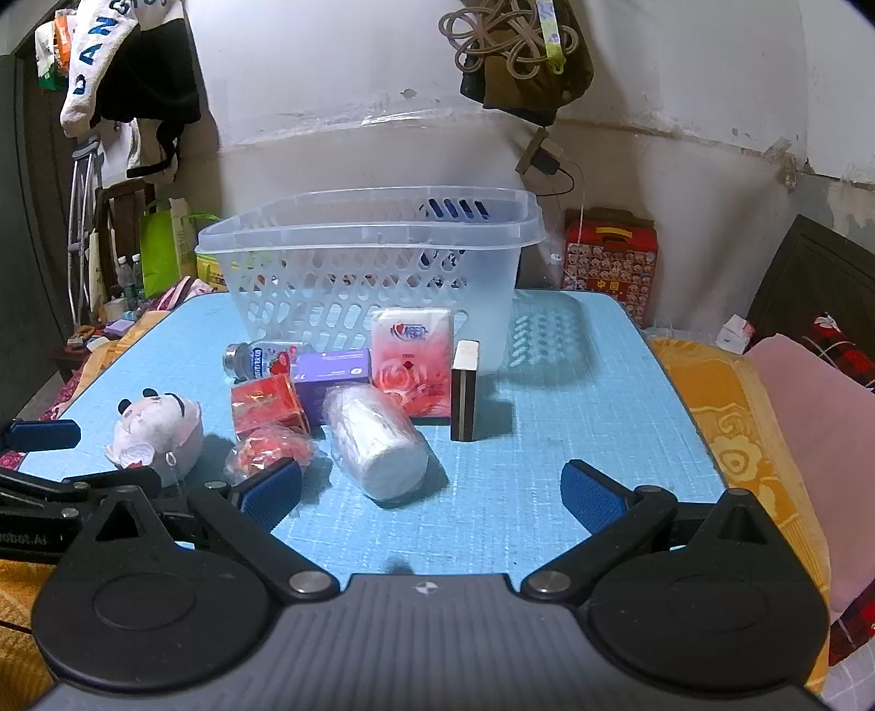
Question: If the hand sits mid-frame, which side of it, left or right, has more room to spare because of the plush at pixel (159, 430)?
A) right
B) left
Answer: A

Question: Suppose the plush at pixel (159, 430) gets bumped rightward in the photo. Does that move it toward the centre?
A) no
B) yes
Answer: B

